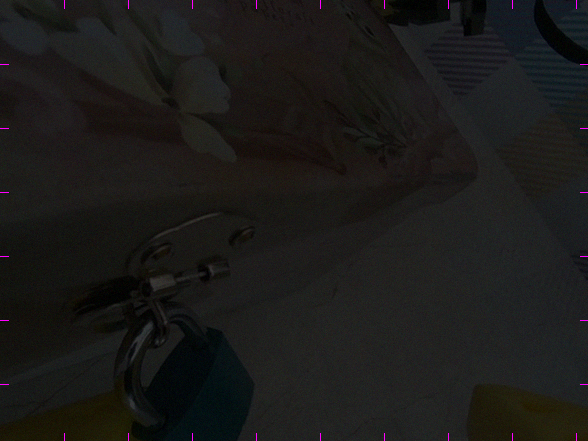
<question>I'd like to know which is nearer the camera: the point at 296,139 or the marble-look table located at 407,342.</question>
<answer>the point at 296,139</answer>
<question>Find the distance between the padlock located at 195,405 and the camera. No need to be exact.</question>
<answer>76mm</answer>
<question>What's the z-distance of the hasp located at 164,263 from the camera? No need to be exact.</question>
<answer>73mm</answer>
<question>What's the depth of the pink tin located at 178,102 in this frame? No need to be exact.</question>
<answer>66mm</answer>
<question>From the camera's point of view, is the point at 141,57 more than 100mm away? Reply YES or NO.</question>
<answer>NO</answer>
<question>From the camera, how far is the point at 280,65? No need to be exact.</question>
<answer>94mm</answer>
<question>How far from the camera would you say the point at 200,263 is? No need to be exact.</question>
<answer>81mm</answer>
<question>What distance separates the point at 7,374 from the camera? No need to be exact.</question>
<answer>95mm</answer>
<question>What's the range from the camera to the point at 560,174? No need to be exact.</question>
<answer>580mm</answer>
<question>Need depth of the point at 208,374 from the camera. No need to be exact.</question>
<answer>79mm</answer>
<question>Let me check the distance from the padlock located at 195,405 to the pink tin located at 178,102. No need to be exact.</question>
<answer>50mm</answer>
